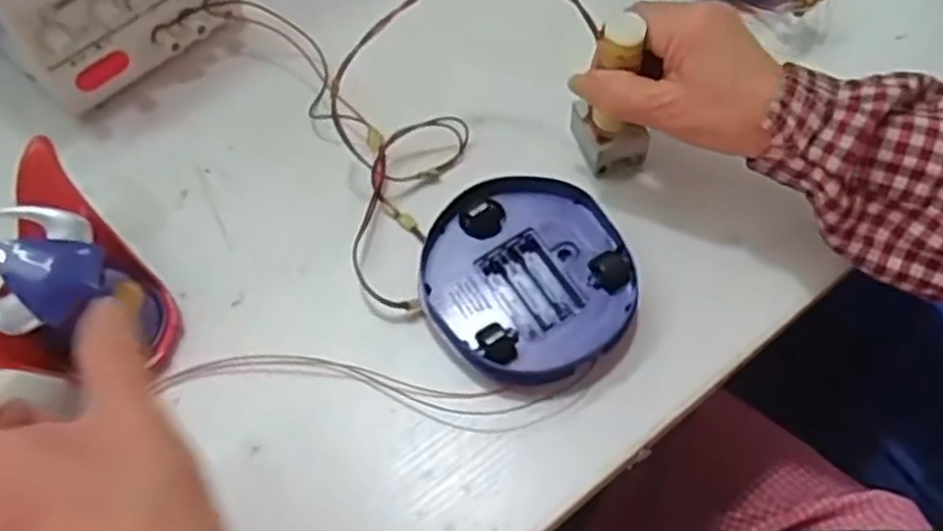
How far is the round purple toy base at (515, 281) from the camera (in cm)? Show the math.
Opposite edges: (418, 285), (638, 285)
Actual span ≈ 11.6 cm
Span in the image = 638 - 418 = 220 px
Focal length ≈ 780 px
Depth = focal length × actual span / span in the image = 780 × 11.6 / 220 = 41.1 cm
